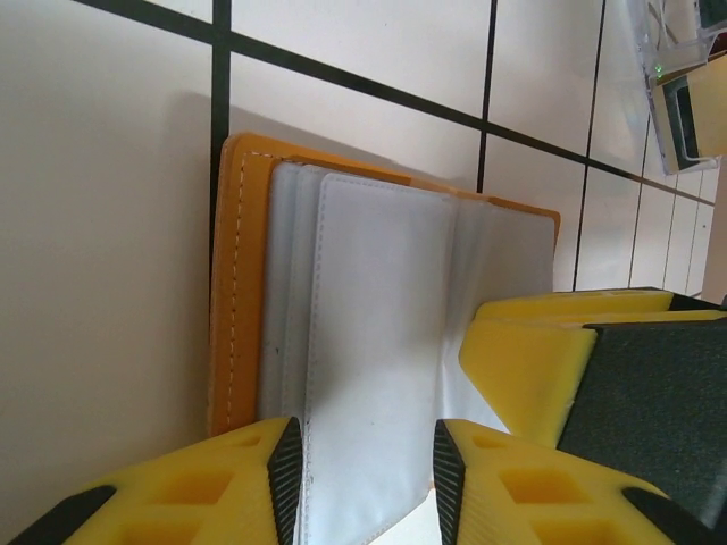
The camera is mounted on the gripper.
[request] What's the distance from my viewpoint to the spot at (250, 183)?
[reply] about 85 millimetres
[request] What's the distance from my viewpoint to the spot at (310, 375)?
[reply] about 94 millimetres
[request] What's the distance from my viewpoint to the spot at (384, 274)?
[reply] about 106 millimetres
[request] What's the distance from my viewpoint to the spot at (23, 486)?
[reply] about 75 millimetres
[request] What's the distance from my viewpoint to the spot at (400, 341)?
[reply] about 115 millimetres
